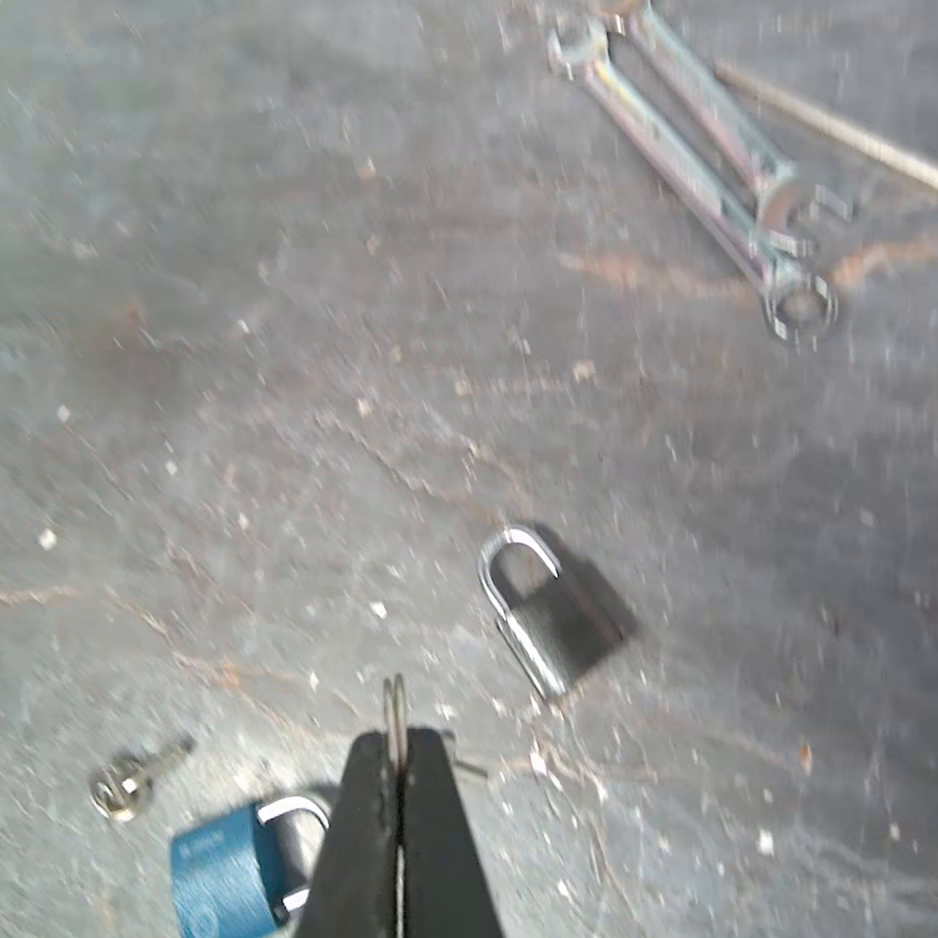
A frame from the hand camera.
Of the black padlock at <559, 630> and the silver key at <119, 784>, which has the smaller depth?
The black padlock.

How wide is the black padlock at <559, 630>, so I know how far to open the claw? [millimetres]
32 millimetres.

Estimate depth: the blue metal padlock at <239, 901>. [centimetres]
22.0 centimetres.

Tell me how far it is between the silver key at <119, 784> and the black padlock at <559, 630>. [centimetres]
17.9 centimetres.

